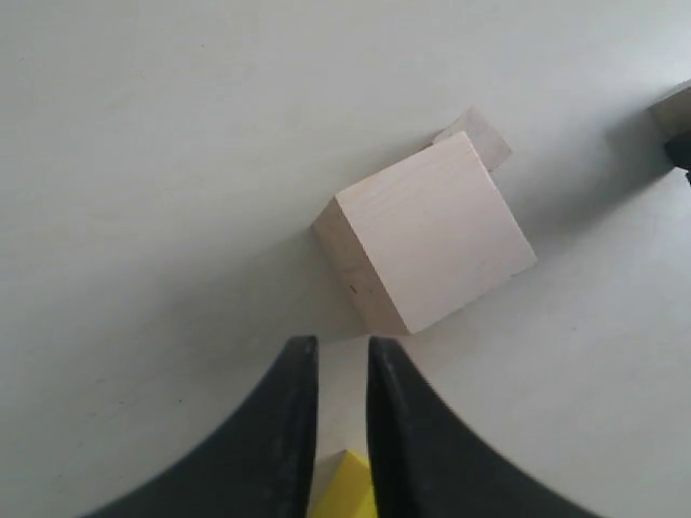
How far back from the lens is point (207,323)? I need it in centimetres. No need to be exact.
~31 cm
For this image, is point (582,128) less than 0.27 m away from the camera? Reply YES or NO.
NO
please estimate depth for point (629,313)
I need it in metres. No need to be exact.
~0.37 m
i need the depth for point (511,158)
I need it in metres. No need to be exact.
~0.37 m
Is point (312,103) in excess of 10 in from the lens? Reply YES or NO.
YES
